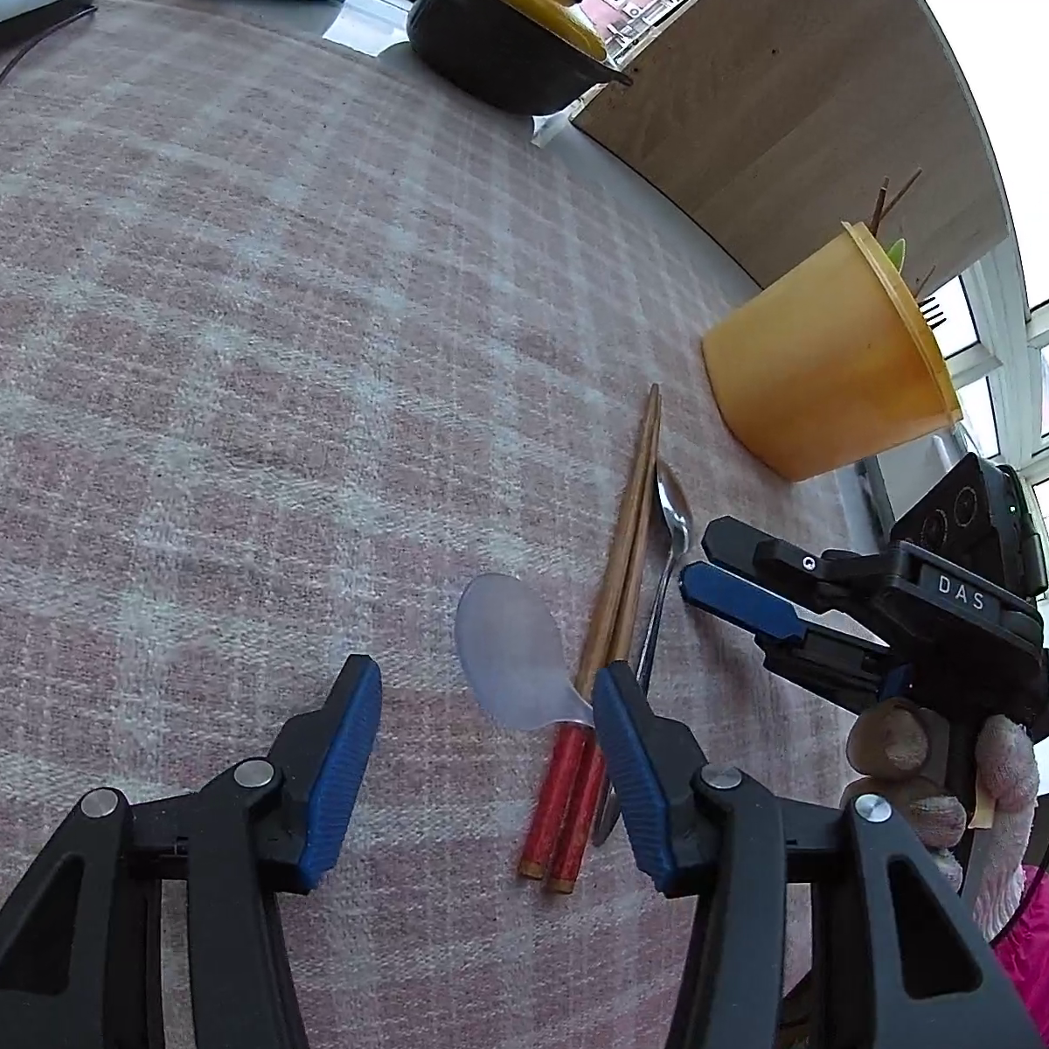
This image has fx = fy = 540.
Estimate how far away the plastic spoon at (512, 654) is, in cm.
16.1
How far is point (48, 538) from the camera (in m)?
0.089
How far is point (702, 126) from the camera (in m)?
0.378
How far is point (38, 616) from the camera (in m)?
0.084
